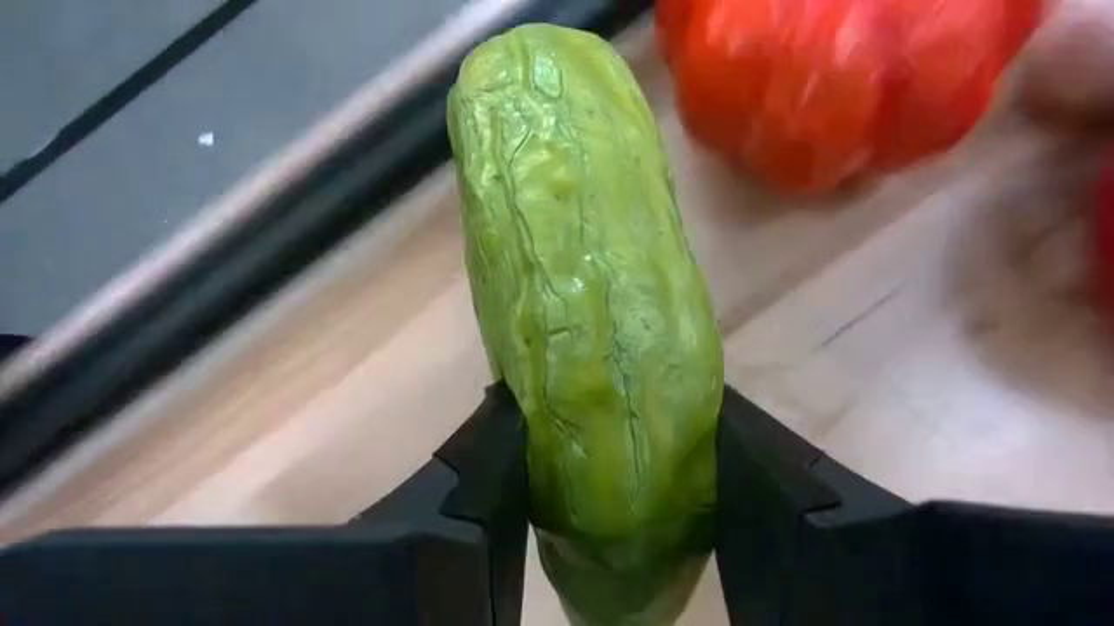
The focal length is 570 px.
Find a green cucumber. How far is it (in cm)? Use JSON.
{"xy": [583, 298], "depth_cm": 8.7}
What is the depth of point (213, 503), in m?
0.19
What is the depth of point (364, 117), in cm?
18.9
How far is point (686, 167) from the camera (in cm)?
17.5
